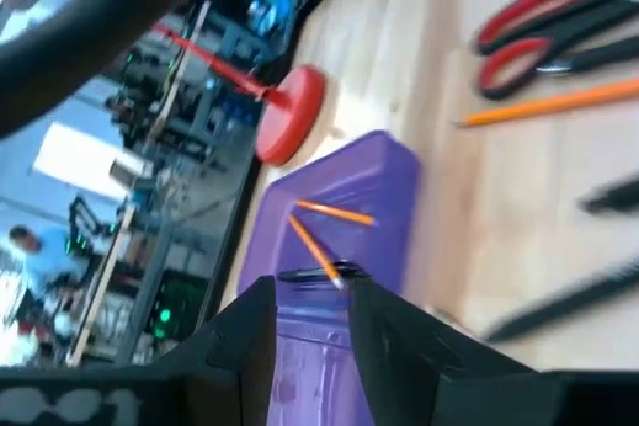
To line up with the gripper, the orange pencil at 633,89 must be moved to the left in this image.
With respect to the black pen at 611,286, the fingertips show up on the left side of the frame.
Looking at the image, the orange pencil at 633,89 is positioned relative to the black pen at 611,286 in this vertical direction: up.
